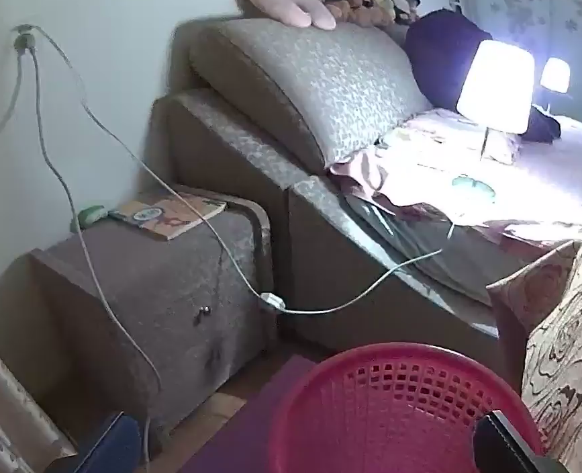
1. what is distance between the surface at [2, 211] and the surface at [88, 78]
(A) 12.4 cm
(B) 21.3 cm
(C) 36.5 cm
(C) 36.5 cm
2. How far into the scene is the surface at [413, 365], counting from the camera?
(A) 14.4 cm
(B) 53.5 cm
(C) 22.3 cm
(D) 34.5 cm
(D) 34.5 cm
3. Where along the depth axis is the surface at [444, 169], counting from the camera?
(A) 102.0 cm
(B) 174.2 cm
(A) 102.0 cm
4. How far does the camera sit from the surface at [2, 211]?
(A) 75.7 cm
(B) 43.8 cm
(A) 75.7 cm
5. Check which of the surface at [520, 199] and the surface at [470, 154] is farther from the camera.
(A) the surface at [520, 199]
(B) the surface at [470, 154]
(B) the surface at [470, 154]
